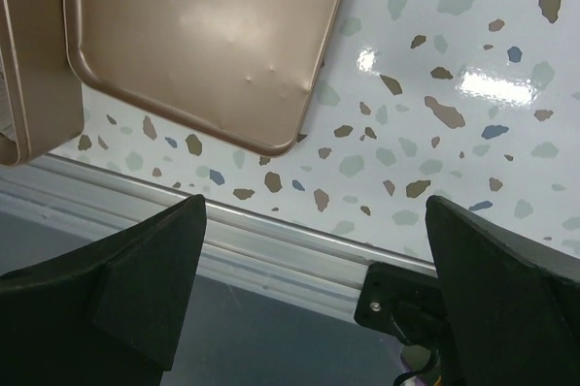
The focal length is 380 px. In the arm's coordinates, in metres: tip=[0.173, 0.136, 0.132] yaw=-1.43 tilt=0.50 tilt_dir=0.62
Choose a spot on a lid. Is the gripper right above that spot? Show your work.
Lid: pixel (199, 21)
Where the gripper would land: (363, 109)
Offset right in the image: about -0.113 m
Offset up in the image: about 0.055 m
Image right, in the arm's axes = (cos(yaw), sin(yaw)) = (cos(-1.43), sin(-1.43)) = (0.140, -0.990)
Image up, in the arm's axes = (-sin(yaw), cos(yaw)) = (0.990, 0.140)
Move = offset right * image right + offset up * image up = -0.113 * (0.140, -0.990) + 0.055 * (0.990, 0.140) = (0.039, 0.120) m
Goal = tip + move = (0.173, 0.136) + (0.039, 0.120) = (0.212, 0.256) m
Distance to move = sqrt(0.039^2 + 0.120^2) = 0.126 m
Lined up (within 0.02 m)? 0.126 >= 0.02, so no
